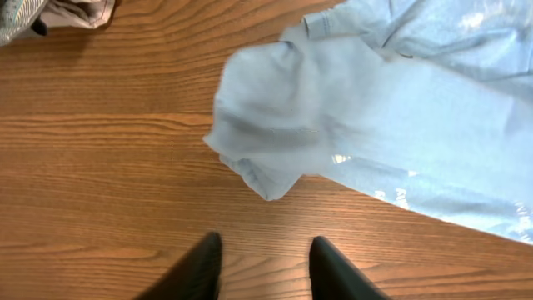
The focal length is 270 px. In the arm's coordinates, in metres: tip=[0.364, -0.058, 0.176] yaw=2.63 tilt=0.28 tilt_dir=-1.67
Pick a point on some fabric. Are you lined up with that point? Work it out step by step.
Fabric: pixel (380, 103)
Going straight down, the gripper lands at: (287, 148)
Error right in the image ~ 0.086 m
Error up in the image ~ 0.046 m
Image right, in the arm's axes = (cos(yaw), sin(yaw)) = (cos(2.63), sin(2.63)) = (-0.872, 0.490)
Image up, in the arm's axes = (-sin(yaw), cos(yaw)) = (-0.490, -0.872)
Move = error right * image right + error up * image up = 0.086 * (-0.872, 0.490) + 0.046 * (-0.490, -0.872) = (-0.098, 0.002) m
Target = tip + move = (0.364, -0.058) + (-0.098, 0.002) = (0.266, -0.056) m
Distance to move = sqrt((-0.098)**2 + 0.002**2) = 0.098 m
Lined up (within 0.02 m)? 0.098 >= 0.02, so no
